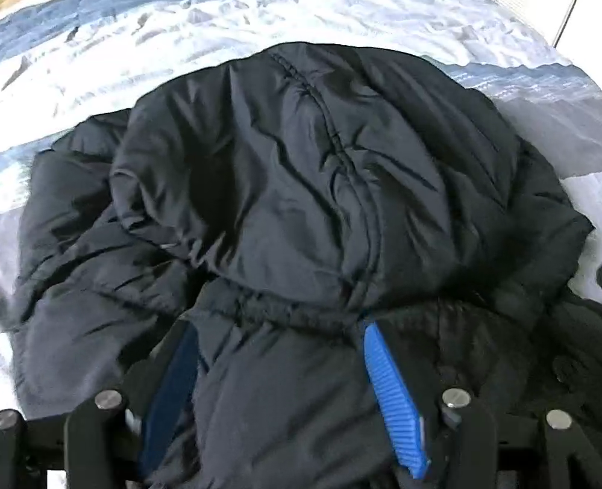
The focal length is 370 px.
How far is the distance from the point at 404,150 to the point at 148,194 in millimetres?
151

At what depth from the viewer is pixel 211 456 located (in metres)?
0.169

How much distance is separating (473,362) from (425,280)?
0.060 meters

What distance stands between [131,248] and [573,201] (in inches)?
18.93

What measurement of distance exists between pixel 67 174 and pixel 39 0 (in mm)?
849

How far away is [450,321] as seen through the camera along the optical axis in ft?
0.662

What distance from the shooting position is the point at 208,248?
0.215 m

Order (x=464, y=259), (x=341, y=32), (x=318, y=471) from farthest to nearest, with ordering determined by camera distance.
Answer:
(x=341, y=32), (x=464, y=259), (x=318, y=471)

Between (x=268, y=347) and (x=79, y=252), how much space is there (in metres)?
0.146

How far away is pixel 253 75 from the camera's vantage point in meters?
0.262

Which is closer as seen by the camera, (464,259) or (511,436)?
(511,436)

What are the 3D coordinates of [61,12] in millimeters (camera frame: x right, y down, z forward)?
(-526, -513, 573)

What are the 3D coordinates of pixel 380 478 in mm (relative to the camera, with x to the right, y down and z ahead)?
(47, 136, 181)

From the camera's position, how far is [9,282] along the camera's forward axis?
11.03 inches

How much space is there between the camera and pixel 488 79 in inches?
19.19

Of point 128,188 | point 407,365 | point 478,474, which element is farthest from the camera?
point 128,188

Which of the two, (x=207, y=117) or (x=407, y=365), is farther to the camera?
(x=207, y=117)

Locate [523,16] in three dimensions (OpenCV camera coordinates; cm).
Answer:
(99.5, -98.1, 117.8)

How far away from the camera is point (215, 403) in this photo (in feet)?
0.585

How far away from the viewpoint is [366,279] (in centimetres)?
18.4

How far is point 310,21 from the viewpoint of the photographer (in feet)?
1.787

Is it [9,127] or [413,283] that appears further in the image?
[9,127]

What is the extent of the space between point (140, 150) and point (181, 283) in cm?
8.9
